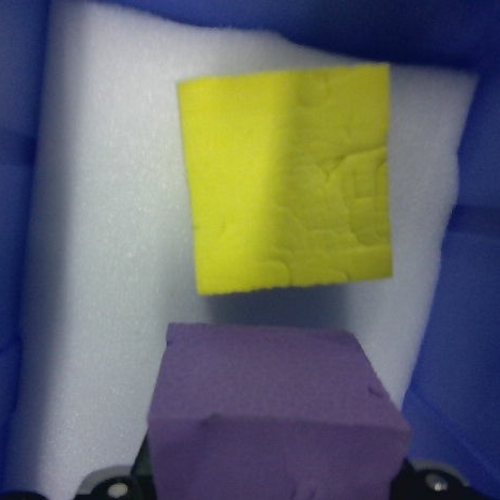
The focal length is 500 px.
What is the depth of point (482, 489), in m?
0.165
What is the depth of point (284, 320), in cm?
21.5
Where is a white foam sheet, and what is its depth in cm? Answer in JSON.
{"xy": [109, 272], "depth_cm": 20.8}
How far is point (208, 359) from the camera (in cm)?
15.4
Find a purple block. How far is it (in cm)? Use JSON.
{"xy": [274, 420], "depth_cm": 12.6}
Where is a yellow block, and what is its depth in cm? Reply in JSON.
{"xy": [286, 147], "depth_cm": 14.2}
